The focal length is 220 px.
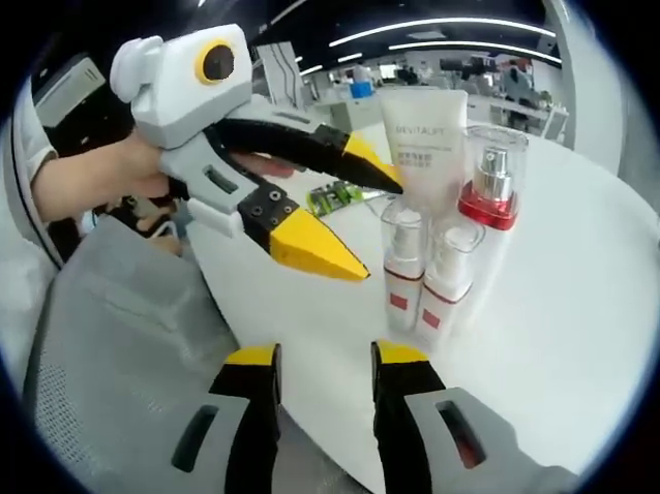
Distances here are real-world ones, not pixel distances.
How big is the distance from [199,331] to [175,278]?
0.112m

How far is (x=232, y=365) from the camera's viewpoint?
79 millimetres

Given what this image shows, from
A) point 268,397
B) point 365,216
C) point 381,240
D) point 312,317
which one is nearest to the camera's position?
point 268,397

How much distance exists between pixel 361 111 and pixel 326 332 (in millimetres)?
3004

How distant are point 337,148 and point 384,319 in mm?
161

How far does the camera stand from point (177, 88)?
67 mm

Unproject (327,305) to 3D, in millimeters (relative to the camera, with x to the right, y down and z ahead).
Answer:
(-3, 64, 233)

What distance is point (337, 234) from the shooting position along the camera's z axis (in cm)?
32.5

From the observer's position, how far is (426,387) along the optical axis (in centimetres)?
6.5

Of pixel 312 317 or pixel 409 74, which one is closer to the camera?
pixel 312 317

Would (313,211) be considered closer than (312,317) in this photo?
No

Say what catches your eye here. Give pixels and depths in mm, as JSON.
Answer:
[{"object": "red-collared bottle", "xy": [489, 195], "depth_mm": 94}, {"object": "white tube", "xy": [418, 144], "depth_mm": 121}]

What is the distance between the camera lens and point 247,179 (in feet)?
0.327

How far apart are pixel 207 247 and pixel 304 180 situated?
280mm

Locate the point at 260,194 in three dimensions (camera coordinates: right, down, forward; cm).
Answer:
(-3.3, -2.5, 9.8)

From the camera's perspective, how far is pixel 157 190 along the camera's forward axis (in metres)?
0.121

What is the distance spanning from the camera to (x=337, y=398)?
154 millimetres

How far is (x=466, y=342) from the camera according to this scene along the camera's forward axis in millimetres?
158
